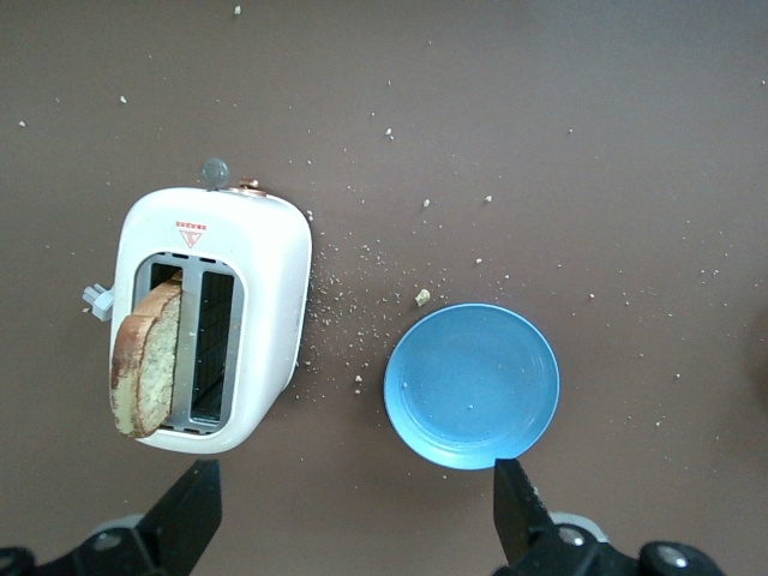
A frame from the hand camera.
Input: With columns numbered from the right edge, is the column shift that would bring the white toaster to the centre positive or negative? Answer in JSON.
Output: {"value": "negative"}
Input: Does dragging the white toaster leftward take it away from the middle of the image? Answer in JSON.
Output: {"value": "yes"}
